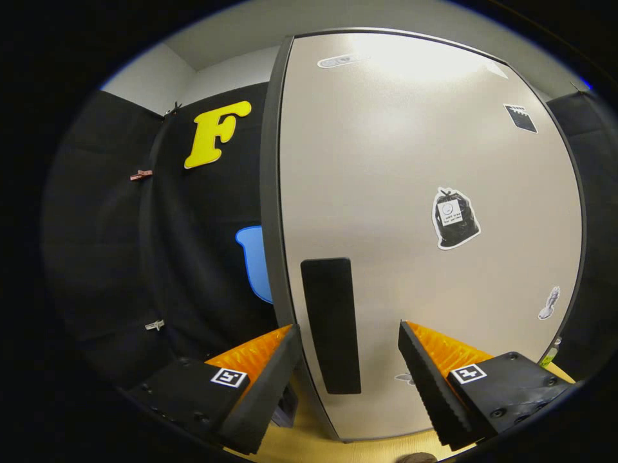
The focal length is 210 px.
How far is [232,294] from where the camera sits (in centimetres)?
66.9

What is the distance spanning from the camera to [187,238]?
68.0 cm

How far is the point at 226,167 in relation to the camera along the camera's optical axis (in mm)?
651

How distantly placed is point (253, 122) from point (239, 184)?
261 millimetres

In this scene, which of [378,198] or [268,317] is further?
[268,317]

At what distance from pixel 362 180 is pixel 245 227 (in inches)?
21.89

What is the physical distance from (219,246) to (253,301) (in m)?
0.238

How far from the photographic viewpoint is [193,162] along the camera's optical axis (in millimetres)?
664

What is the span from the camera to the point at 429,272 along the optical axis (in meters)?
0.138

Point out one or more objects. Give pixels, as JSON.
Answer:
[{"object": "small dark square", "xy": [520, 118]}]

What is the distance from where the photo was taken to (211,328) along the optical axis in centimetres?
67.8

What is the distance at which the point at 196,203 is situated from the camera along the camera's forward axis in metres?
0.672

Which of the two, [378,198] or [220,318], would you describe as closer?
[378,198]

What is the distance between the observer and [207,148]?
2.144 ft

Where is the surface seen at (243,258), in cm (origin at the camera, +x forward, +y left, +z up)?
(66.0, 21.7, -9.6)

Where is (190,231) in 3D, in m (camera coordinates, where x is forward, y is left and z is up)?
(0.679, 0.433, 0.006)

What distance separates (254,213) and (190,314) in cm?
53.5

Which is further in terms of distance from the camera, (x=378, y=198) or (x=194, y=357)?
(x=194, y=357)
